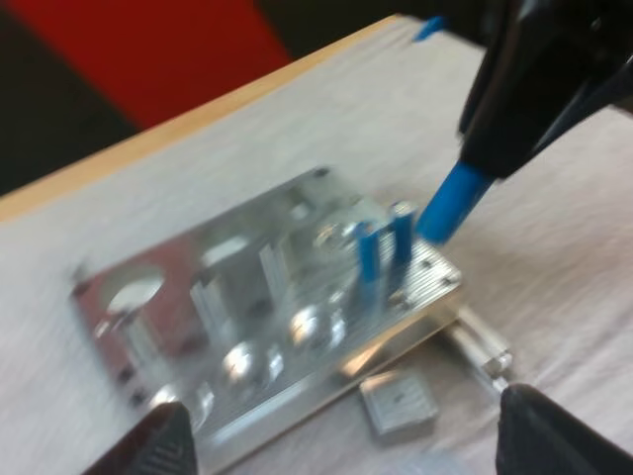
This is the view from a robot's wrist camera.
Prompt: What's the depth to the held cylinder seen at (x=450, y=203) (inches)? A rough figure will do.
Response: 10

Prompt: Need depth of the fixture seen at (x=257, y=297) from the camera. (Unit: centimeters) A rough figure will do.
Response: 44

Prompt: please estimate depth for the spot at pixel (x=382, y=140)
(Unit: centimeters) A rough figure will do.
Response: 66

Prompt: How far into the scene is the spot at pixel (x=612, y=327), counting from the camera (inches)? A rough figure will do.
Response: 18

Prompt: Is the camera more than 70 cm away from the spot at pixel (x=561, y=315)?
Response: No

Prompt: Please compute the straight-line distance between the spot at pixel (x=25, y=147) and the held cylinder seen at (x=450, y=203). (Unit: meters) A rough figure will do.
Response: 0.88

